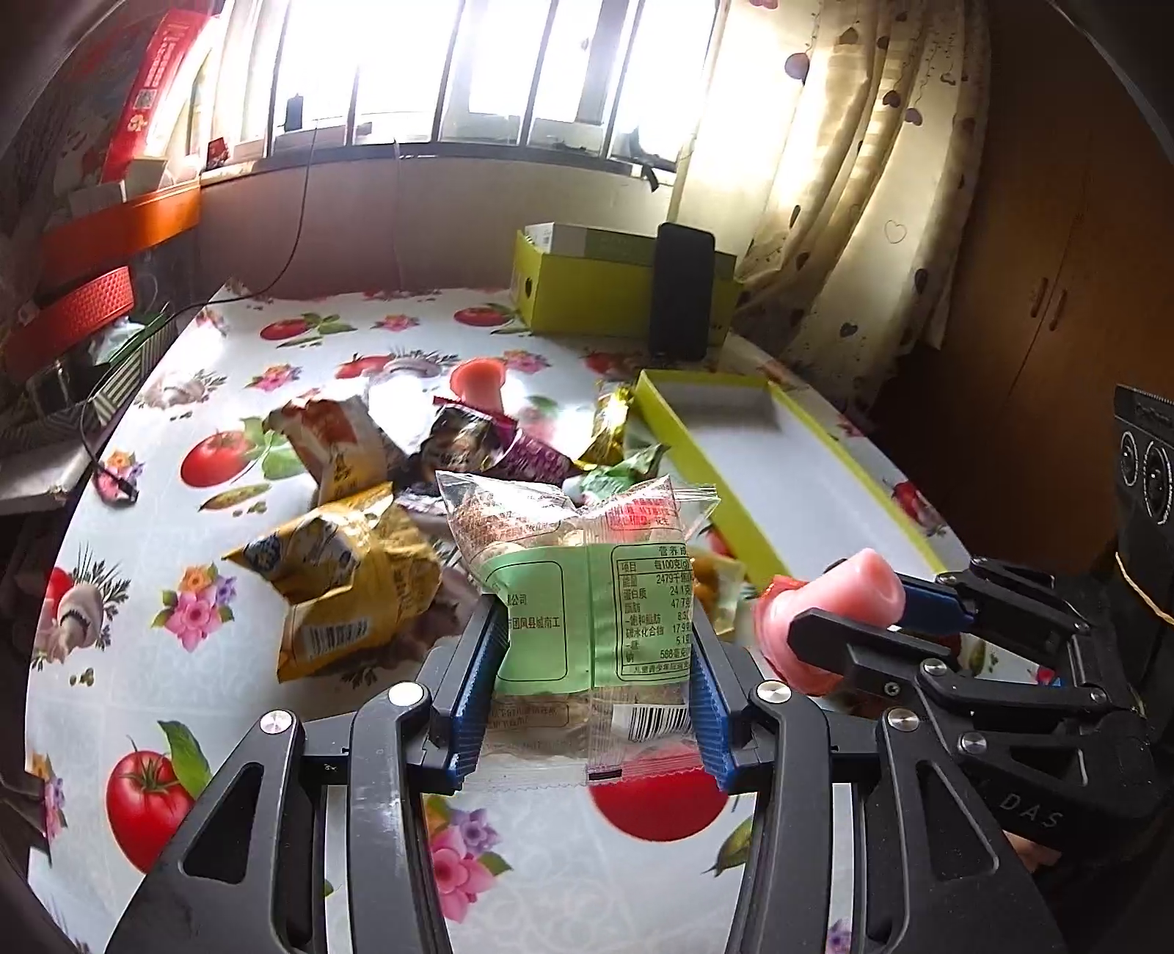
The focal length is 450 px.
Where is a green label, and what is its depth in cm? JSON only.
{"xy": [601, 614], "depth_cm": 9.1}
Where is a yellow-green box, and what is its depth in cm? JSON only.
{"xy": [560, 293], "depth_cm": 46.7}
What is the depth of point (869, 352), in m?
0.85
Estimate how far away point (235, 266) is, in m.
0.49
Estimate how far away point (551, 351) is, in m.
0.46
